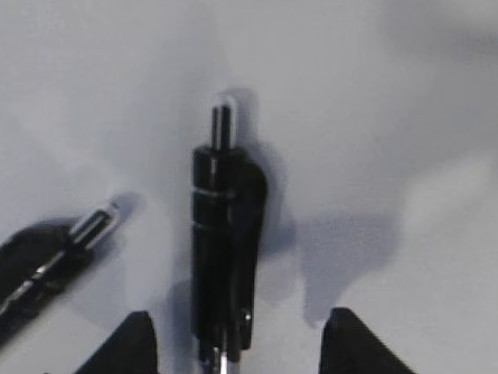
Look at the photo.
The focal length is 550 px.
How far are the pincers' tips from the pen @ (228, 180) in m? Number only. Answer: 0.032
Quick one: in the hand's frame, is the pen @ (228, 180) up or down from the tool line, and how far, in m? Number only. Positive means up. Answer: 0.031
